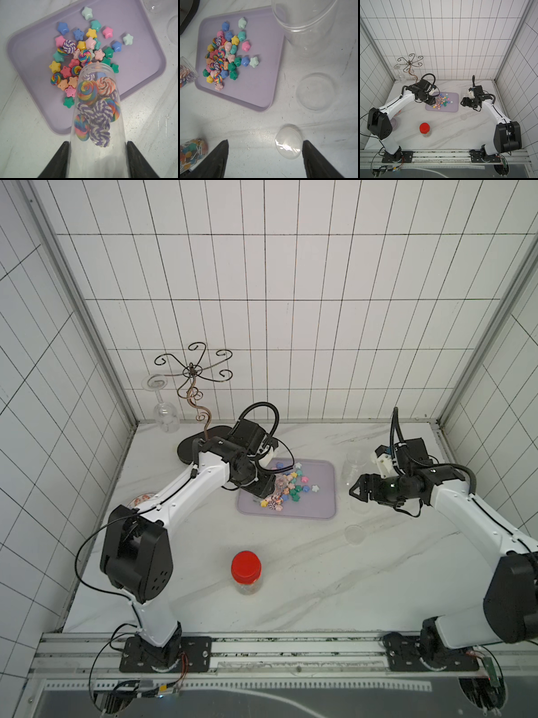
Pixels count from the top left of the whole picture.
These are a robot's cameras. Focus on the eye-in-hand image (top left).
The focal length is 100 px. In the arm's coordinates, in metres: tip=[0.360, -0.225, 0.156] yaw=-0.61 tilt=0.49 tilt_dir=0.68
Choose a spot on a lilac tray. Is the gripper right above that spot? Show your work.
Lilac tray: at (142, 54)
Spot straight below the gripper: (96, 146)
Error right in the image ≈ 0.130 m
Error up in the image ≈ 0.130 m
Image right, in the arm's axes = (cos(yaw), sin(yaw)) = (cos(-0.61), sin(-0.61)) = (0.820, -0.573)
Image up, in the arm's axes = (-sin(yaw), cos(yaw)) = (0.573, 0.820)
Move = error right × image right + error up × image up = 0.130 × (0.820, -0.573) + 0.130 × (0.573, 0.820) = (0.181, 0.032) m
Target = tip + move = (0.360, -0.225) + (0.181, 0.032) = (0.541, -0.193) m
Length of the move = √(0.181² + 0.032²) = 0.184 m
Lined up (within 0.02 m)? 0.184 ≥ 0.02, so no
